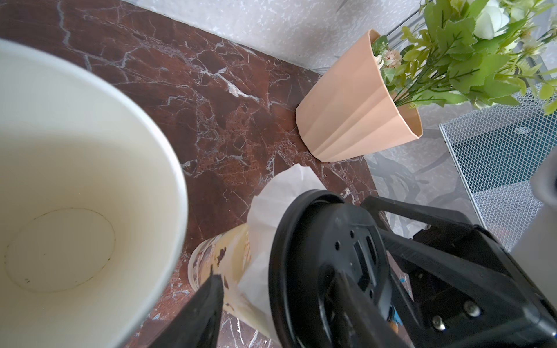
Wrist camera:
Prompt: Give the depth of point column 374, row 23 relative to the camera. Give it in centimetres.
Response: Its depth is about 51.1 cm.

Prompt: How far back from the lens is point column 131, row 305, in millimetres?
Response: Point column 131, row 305 sits about 61 mm away.

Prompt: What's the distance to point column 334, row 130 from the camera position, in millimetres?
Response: Estimated at 357 mm.

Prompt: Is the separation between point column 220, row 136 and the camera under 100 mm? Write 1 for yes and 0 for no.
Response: 0

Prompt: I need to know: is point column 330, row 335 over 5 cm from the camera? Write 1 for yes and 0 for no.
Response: 1

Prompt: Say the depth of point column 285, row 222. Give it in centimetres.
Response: About 9.7 cm from the camera.

